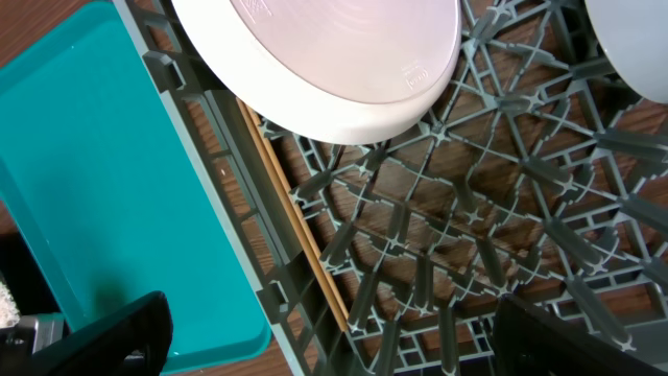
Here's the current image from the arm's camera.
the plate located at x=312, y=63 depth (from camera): 0.162 m
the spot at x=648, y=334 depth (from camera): 0.272 m
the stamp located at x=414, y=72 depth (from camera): 0.191 m
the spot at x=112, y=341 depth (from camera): 0.071 m
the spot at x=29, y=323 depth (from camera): 0.337 m
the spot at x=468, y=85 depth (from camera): 0.265 m
